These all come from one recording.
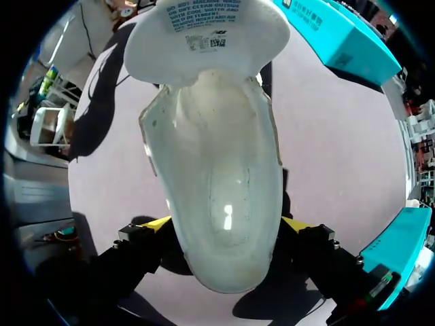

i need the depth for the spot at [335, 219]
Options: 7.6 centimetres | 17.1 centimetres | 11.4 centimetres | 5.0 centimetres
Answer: 17.1 centimetres
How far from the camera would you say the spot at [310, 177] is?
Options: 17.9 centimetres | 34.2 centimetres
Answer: 17.9 centimetres
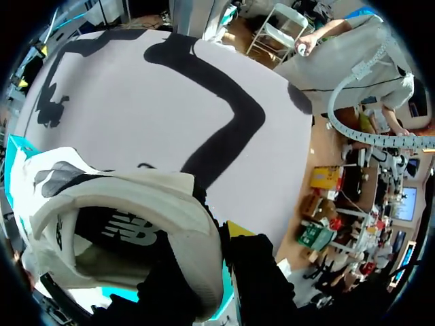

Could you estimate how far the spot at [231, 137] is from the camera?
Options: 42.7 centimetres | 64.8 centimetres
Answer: 42.7 centimetres
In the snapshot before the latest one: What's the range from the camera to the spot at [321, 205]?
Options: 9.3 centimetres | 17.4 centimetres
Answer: 17.4 centimetres
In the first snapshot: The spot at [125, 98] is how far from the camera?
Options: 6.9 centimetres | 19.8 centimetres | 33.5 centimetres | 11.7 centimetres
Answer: 19.8 centimetres
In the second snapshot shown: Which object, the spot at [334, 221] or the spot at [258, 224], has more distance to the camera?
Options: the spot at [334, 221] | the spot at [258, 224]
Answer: the spot at [334, 221]
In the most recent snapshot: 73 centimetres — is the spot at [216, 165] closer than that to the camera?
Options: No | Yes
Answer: Yes
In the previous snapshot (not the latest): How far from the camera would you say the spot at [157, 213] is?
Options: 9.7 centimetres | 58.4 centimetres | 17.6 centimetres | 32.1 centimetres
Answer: 17.6 centimetres
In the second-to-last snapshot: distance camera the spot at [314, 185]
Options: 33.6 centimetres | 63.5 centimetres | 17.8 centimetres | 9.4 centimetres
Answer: 17.8 centimetres
